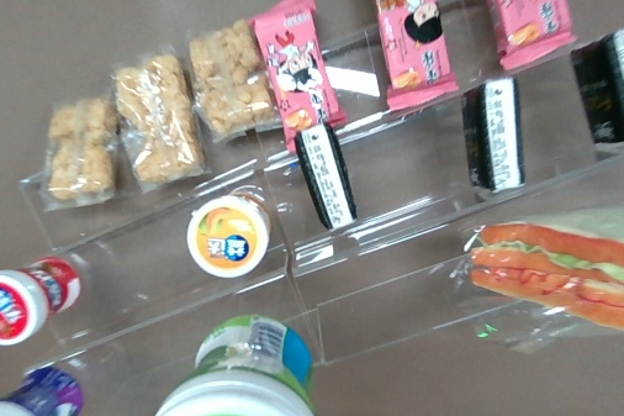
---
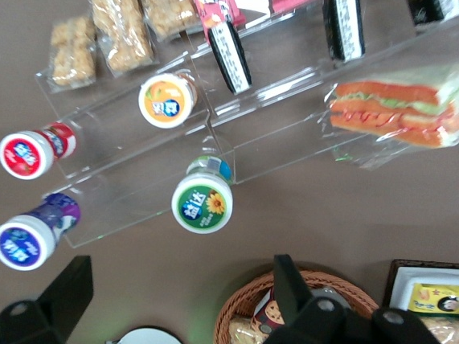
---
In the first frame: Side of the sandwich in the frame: right.
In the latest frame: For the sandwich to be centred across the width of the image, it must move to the left.
